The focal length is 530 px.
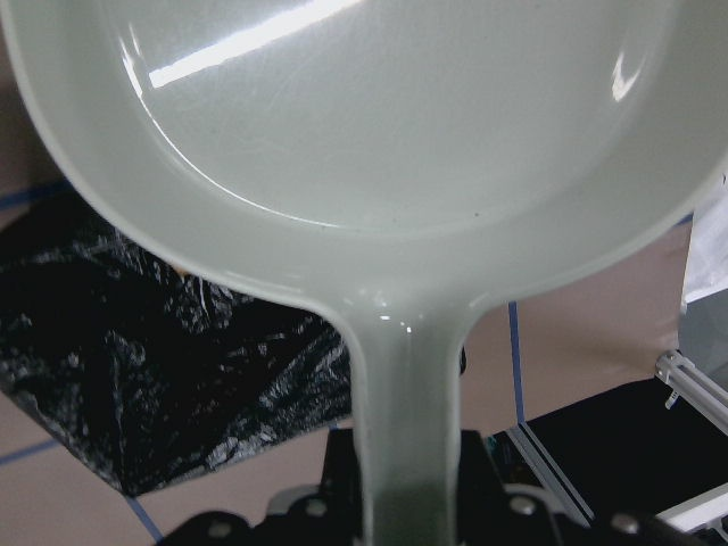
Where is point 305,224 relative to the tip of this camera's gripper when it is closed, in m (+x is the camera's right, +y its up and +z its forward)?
(-0.035, 0.076, 0.040)

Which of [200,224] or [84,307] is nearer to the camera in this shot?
[200,224]

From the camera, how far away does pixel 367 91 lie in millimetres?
203

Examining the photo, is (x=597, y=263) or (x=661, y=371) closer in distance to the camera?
(x=597, y=263)

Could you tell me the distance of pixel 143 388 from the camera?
16.33 inches

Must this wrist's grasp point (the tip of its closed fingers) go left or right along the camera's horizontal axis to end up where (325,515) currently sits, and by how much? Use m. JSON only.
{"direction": "left", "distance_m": 0.020}

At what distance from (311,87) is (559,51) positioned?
95 mm

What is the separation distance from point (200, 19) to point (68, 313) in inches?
10.05

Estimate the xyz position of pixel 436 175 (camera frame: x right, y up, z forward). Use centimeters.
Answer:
(2.7, 3.8, 20.5)

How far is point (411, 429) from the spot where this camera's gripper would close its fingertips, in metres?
0.026

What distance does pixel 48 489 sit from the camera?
1.801 feet

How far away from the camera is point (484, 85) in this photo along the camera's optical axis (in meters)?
0.202

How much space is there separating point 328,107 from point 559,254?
4.00 inches

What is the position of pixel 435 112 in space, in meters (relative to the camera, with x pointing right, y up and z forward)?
(0.027, 0.062, 0.204)

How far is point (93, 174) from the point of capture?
0.510ft

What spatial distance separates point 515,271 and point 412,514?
7.8cm

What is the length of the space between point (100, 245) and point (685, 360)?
0.689 metres

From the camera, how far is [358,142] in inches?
8.02

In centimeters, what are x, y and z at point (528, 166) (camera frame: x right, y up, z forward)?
(6.2, 4.1, 20.3)

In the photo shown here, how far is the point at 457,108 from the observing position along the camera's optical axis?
20.4cm

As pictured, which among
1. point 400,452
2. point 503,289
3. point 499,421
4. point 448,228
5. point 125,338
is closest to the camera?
point 400,452

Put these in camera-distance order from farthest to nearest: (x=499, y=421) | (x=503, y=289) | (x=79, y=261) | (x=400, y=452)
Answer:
(x=499, y=421) → (x=79, y=261) → (x=503, y=289) → (x=400, y=452)

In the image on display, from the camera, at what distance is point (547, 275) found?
0.159 meters

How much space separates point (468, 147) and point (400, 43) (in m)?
0.046

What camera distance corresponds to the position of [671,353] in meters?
0.694

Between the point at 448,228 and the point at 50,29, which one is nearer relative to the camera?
the point at 50,29

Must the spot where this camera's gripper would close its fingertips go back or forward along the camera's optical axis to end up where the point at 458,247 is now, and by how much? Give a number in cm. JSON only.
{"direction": "forward", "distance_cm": 2.8}
